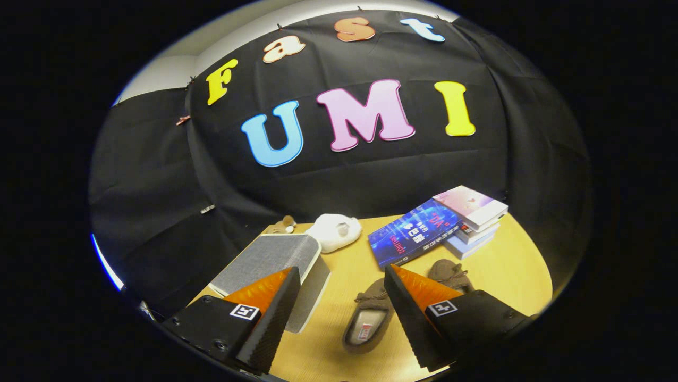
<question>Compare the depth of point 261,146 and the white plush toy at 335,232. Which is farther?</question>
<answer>Point 261,146.</answer>
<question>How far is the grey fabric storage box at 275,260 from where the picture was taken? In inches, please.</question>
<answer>About 13.6 inches.</answer>
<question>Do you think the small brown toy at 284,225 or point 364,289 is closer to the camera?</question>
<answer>Point 364,289.</answer>
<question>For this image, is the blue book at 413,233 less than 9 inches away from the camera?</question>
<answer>No.</answer>
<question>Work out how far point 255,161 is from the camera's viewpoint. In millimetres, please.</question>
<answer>About 827 millimetres.</answer>
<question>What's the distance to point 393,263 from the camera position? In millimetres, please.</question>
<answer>About 408 millimetres.</answer>
